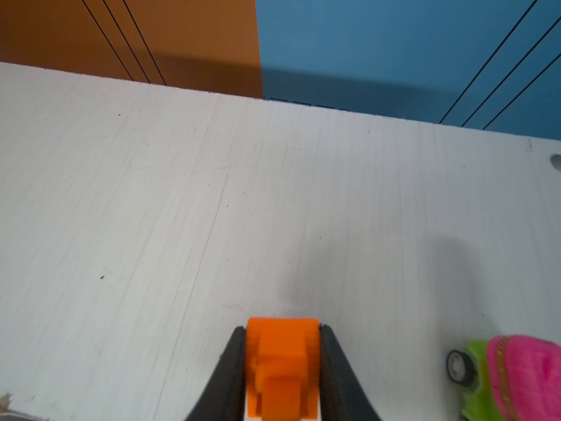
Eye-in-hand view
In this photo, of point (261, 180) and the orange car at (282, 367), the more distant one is point (261, 180).
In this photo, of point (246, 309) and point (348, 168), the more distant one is point (348, 168).
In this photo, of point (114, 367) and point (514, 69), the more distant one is point (514, 69).
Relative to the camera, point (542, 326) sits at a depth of 11.9 cm.
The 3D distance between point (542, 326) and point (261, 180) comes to 16.6 cm.
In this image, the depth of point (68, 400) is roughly 11.2 cm.
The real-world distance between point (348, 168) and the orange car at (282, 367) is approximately 11.8 cm.
